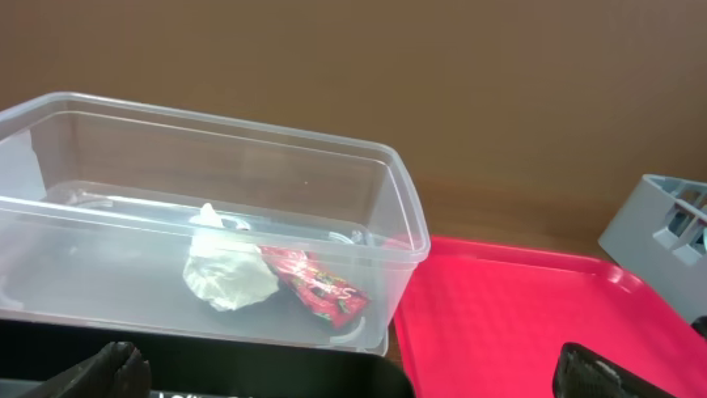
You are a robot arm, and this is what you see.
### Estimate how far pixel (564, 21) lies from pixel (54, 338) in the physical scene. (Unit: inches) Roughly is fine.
25 in

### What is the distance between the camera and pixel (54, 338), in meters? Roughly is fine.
0.24 m

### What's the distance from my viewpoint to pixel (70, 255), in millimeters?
252 mm

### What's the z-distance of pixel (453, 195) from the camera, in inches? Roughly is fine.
24 in

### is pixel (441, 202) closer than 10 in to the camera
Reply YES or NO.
NO

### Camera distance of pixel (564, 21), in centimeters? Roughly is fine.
56 cm

